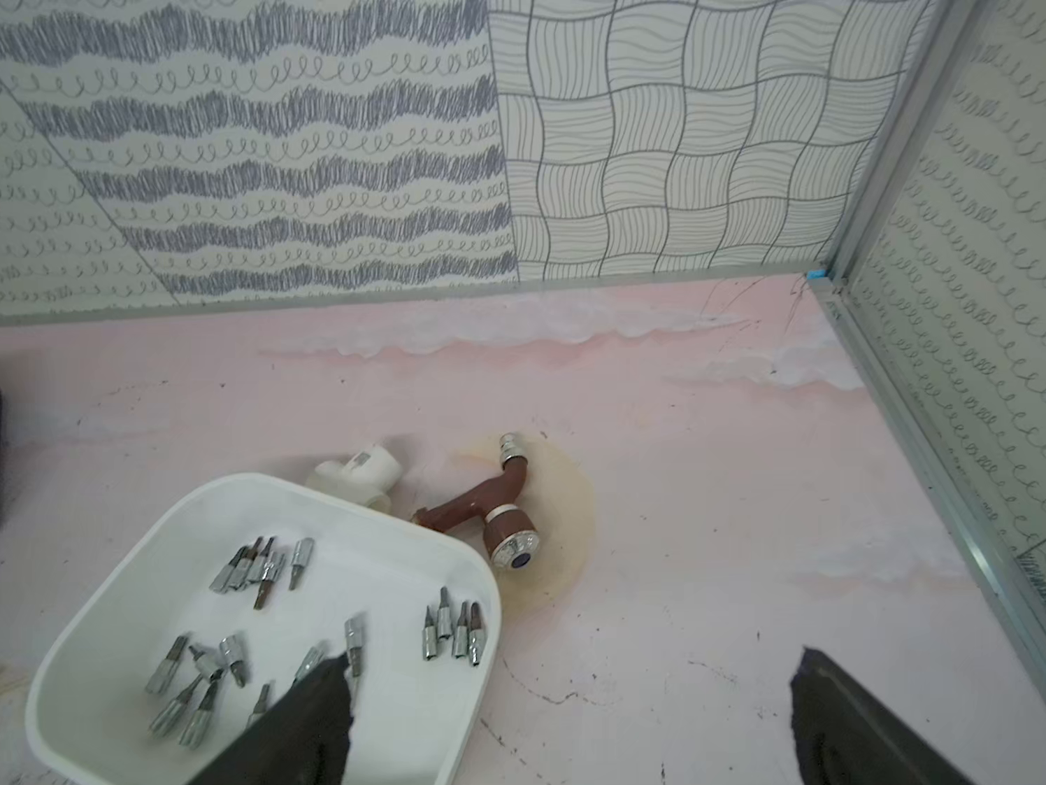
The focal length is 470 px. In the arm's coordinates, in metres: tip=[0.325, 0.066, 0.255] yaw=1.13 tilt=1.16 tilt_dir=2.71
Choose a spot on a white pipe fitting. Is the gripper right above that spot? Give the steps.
White pipe fitting: pixel (357, 469)
Spot straight below the gripper: (575, 778)
Offset right in the picture ≈ -0.169 m
Offset up in the picture ≈ 0.177 m
Picture right, in the arm's axes = (cos(yaw), sin(yaw)) = (cos(1.13), sin(1.13)) = (0.427, 0.904)
Picture up, in the arm's axes = (-sin(yaw), cos(yaw)) = (-0.904, 0.427)
Move = offset right · picture right + offset up · picture up = -0.169 · (0.427, 0.904) + 0.177 · (-0.904, 0.427) = (-0.232, -0.077) m
Goal = tip + move = (0.325, 0.066) + (-0.232, -0.077) = (0.093, -0.011) m
Distance to move = √((-0.232)² + (-0.077)²) = 0.244 m
Lined up (within 0.02 m)? 0.244 ≥ 0.02, so no
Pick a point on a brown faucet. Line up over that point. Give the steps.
Brown faucet: pixel (482, 506)
Spot straight below the gripper: (575, 778)
Offset right in the picture ≈ -0.071 m
Offset up in the picture ≈ 0.156 m
Picture right, in the arm's axes = (cos(yaw), sin(yaw)) = (cos(1.13), sin(1.13)) = (0.427, 0.904)
Picture up, in the arm's axes = (-sin(yaw), cos(yaw)) = (-0.904, 0.427)
Move = offset right · picture right + offset up · picture up = -0.071 · (0.427, 0.904) + 0.156 · (-0.904, 0.427) = (-0.171, 0.002) m
Goal = tip + move = (0.325, 0.066) + (-0.171, 0.002) = (0.154, 0.068) m
Distance to move = √((-0.171)² + 0.002²) = 0.171 m
Lined up before the move (within 0.02 m)? 0.171 ≥ 0.02, so no
